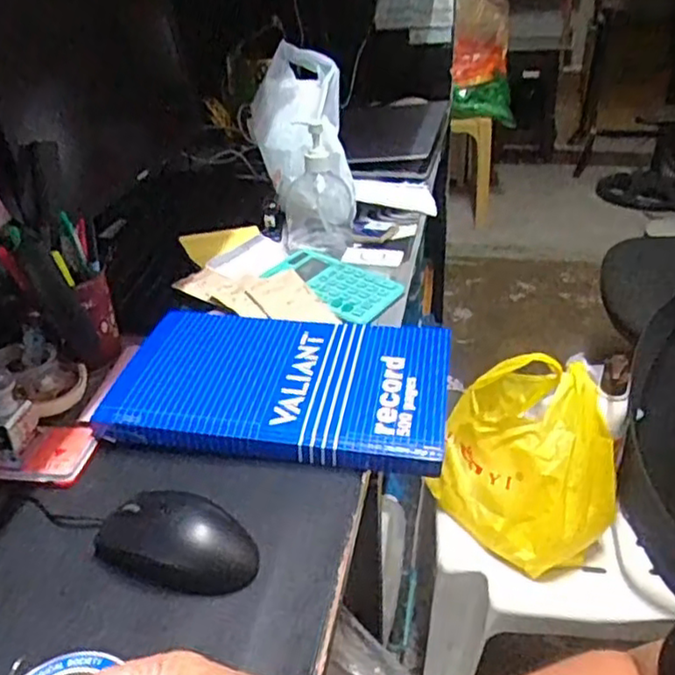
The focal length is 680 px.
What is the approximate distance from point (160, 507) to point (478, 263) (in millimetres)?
1965

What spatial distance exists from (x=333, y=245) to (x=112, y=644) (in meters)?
0.583

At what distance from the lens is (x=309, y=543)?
468mm

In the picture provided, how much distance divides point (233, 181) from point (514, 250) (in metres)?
1.502

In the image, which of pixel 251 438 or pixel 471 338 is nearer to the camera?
pixel 251 438

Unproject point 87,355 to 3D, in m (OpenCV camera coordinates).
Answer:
(-0.237, 0.018, 0.642)

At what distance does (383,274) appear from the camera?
31.82 inches

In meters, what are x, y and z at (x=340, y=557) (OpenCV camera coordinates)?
(0.002, 0.151, 0.463)

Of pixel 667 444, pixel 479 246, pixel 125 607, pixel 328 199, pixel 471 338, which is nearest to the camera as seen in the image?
pixel 125 607

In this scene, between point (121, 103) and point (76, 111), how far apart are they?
0.074 metres

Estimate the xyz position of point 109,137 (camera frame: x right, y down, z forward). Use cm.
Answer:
(-37.2, -32.8, 110.4)

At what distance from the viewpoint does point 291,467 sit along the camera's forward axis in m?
0.530

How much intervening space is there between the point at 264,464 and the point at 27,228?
0.332 metres

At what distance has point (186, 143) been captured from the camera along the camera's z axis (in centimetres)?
115.9

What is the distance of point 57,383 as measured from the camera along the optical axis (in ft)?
1.940

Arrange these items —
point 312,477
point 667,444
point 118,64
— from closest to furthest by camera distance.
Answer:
point 312,477, point 667,444, point 118,64

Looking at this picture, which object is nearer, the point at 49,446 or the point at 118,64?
the point at 49,446

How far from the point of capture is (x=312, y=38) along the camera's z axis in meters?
1.994

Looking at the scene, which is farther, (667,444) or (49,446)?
(667,444)

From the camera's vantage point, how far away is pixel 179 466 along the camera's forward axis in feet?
1.748

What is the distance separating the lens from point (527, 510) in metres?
0.768

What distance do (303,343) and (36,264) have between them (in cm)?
24.8

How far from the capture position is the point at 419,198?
3.350 feet
